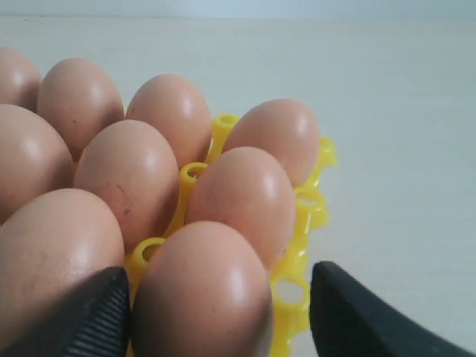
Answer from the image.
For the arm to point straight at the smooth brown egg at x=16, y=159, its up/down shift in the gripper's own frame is 3 cm up.
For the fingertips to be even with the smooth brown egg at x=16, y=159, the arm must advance 5 cm.
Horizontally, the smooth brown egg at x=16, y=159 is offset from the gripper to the left.
